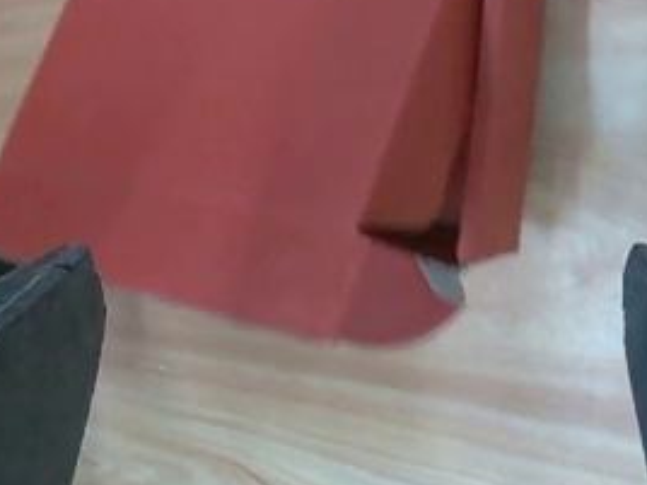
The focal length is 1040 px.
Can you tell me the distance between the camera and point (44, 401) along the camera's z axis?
12.2cm

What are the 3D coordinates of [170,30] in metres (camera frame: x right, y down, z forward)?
(-0.037, -0.052, 0.251)

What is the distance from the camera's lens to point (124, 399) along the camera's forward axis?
0.351 metres

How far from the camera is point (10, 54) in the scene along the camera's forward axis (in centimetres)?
35.3

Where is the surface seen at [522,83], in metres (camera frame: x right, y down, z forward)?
(0.046, -0.037, 0.235)

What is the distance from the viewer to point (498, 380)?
26.9 cm

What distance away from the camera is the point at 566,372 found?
25.8 cm

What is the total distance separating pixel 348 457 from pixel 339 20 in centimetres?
13.5

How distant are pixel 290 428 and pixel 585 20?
5.83 inches

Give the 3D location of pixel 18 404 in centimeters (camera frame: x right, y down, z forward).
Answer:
(-3.2, 1.7, 11.4)

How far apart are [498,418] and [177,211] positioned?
103 millimetres

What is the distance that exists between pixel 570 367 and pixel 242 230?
0.307 feet

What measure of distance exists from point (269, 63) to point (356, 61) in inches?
0.90

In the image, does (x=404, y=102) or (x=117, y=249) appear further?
(x=117, y=249)

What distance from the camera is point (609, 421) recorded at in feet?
0.831

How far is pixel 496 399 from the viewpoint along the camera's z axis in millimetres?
270

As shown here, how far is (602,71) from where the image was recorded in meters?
0.237

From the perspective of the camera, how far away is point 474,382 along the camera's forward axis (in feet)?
0.895

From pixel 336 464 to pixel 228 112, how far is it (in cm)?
12.1
